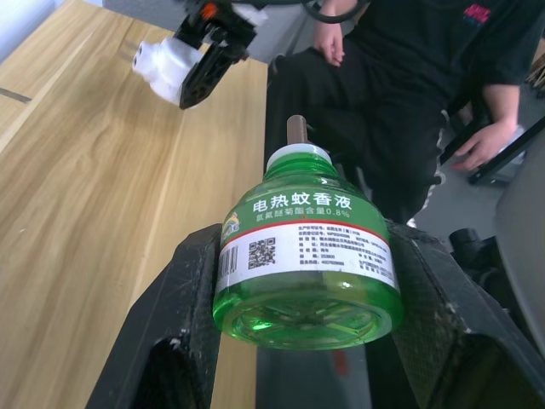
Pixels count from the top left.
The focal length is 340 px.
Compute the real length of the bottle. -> It measures roughly 2.2 in.
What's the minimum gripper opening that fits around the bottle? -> Close to 1.5 in.
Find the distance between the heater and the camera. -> It's about 11.7 in away.
